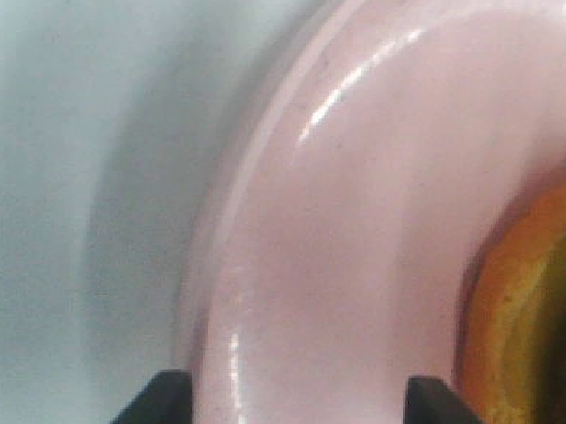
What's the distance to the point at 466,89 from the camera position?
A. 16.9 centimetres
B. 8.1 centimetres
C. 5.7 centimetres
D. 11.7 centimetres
A
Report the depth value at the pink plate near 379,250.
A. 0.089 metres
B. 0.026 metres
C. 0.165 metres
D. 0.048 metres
C
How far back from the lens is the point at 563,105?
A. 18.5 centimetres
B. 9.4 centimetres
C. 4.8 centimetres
A
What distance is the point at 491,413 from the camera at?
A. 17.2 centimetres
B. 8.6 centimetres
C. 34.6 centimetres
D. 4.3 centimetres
A
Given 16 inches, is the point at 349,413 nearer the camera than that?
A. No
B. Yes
B
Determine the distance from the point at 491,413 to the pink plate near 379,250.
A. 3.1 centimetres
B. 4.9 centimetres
B
